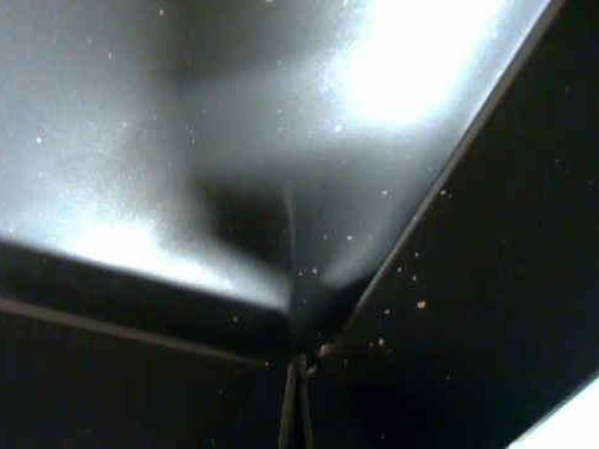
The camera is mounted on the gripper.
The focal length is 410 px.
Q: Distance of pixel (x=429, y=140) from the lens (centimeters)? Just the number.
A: 8.4
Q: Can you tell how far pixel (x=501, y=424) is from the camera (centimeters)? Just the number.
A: 6.4
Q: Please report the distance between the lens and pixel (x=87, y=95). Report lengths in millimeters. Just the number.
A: 72
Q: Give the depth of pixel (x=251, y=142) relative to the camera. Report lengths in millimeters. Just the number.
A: 80
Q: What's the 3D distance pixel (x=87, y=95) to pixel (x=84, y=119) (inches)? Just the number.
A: 0.2
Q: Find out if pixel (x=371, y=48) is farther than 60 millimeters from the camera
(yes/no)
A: Yes
